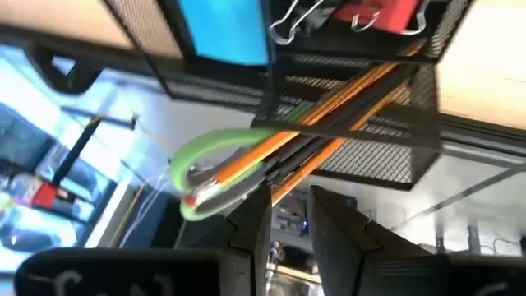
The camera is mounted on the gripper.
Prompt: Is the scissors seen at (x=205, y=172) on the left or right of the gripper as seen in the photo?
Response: left

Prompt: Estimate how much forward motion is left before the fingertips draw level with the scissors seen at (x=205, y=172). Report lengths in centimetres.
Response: 4 cm

